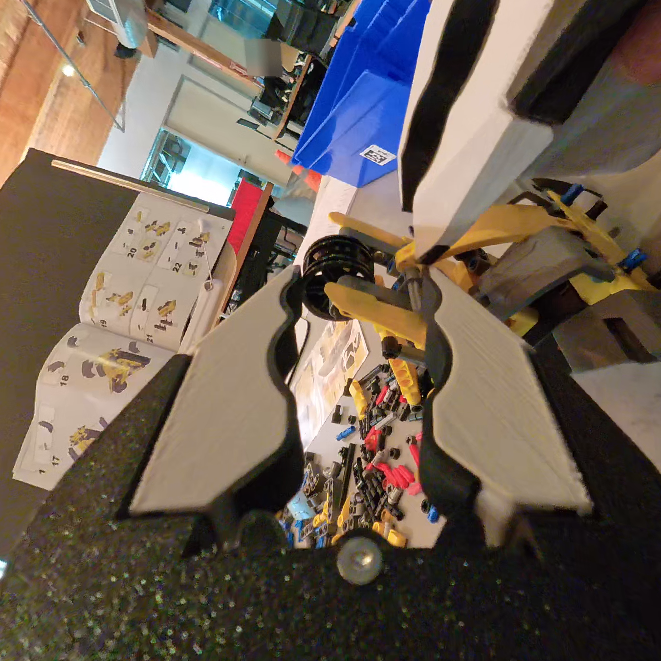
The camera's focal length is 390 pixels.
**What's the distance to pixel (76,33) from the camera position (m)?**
4.729 metres

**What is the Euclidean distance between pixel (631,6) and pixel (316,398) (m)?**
0.396 metres

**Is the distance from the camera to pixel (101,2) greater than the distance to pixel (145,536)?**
yes

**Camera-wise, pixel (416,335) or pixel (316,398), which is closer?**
pixel (416,335)

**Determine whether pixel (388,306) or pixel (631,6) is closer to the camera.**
pixel (631,6)

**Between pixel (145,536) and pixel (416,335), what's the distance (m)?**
0.099 metres

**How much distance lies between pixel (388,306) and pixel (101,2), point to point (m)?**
5.753 metres

